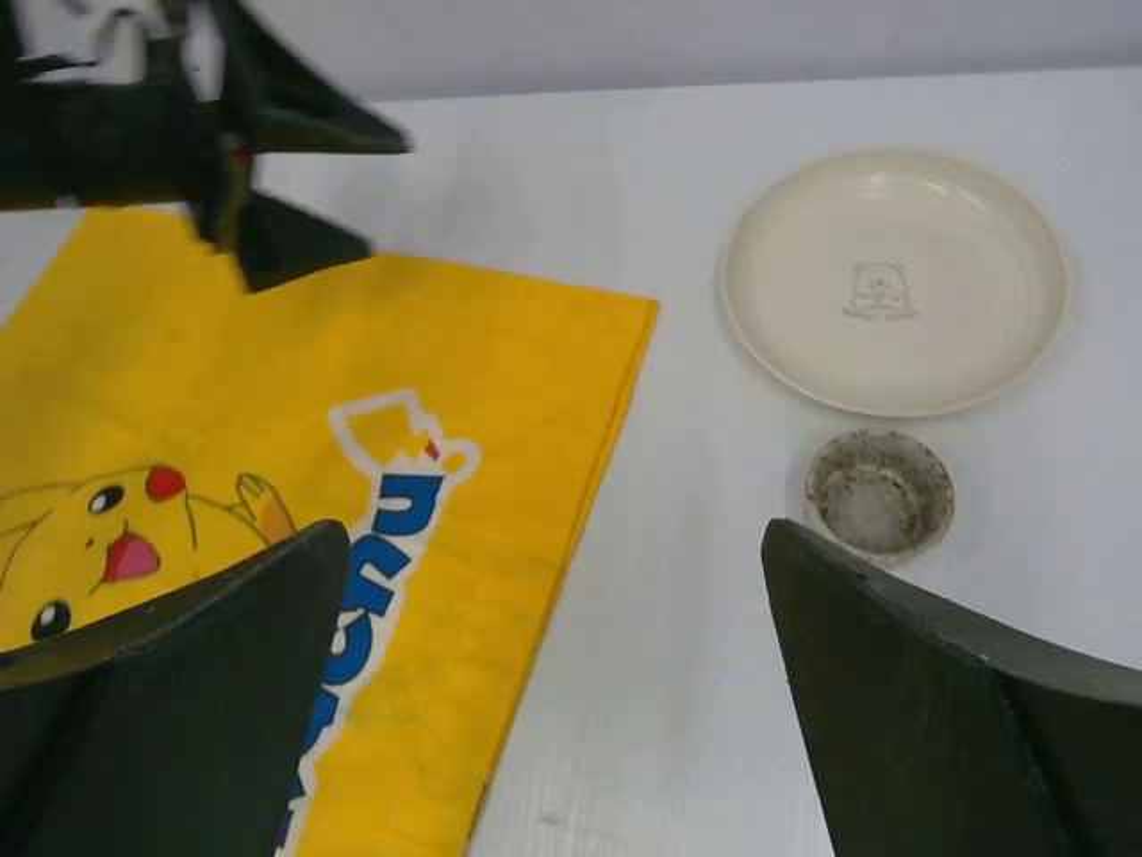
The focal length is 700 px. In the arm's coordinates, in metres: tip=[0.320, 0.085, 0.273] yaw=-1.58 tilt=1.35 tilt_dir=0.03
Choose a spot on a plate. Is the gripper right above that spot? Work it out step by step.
Plate: at (893, 277)
Going straight down, the gripper lands at: (635, 689)
Error right in the picture ≈ 0.175 m
Error up in the picture ≈ 0.244 m
Picture right, in the arm's axes = (cos(yaw), sin(yaw)) = (cos(-1.58), sin(-1.58)) = (-0.009, -1.000)
Picture up, in the arm's axes = (-sin(yaw), cos(yaw)) = (1.000, -0.009)
Move = error right · picture right + error up · picture up = 0.175 · (-0.009, -1.000) + 0.244 · (1.000, -0.009) = (0.242, -0.177) m
Target = tip + move = (0.320, 0.085) + (0.242, -0.177) = (0.562, -0.092) m
Length of the move = √(0.242² + (-0.177)²) = 0.300 m
Lined up (within 0.02 m)? 0.300 ≥ 0.02, so no
